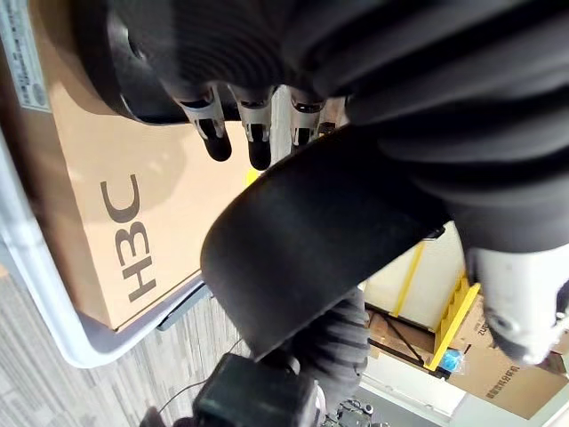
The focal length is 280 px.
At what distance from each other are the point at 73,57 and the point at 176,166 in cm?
14.7

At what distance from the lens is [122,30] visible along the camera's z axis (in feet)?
0.818

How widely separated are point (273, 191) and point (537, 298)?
0.093 metres

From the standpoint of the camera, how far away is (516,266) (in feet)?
0.249

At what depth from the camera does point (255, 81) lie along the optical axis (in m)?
0.083

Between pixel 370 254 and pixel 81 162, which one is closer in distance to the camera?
pixel 370 254

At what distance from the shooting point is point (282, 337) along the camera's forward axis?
0.114 meters

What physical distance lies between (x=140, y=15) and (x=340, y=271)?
95mm

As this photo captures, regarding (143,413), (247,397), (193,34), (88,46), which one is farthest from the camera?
(143,413)

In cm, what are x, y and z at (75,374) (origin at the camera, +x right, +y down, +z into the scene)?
(-73.6, 49.6, 94.7)

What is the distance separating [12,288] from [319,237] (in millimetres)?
959

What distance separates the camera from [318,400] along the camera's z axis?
5.90 inches

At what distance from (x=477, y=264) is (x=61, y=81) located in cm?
32.7

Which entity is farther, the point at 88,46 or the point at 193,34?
the point at 88,46

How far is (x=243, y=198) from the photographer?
0.122 m

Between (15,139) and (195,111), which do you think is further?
(15,139)

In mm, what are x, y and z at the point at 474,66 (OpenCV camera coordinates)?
(32, -29, 49)

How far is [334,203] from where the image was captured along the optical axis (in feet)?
0.351

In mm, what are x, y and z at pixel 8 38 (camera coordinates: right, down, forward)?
(-234, -159, 223)

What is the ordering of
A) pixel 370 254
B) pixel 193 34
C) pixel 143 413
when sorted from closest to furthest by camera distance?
pixel 193 34 → pixel 370 254 → pixel 143 413

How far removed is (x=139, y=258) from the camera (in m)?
0.358

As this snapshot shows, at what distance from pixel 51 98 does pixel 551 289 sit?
0.348 m

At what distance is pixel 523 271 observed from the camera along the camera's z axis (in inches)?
2.99
